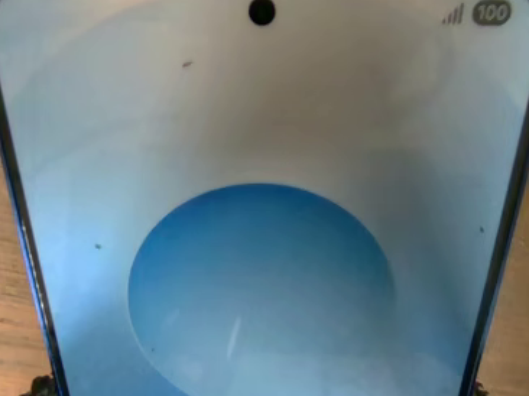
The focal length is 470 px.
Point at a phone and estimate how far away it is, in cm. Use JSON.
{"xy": [266, 135], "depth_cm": 6.5}
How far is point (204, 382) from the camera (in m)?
0.083
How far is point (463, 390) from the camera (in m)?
0.083
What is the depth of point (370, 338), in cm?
7.8
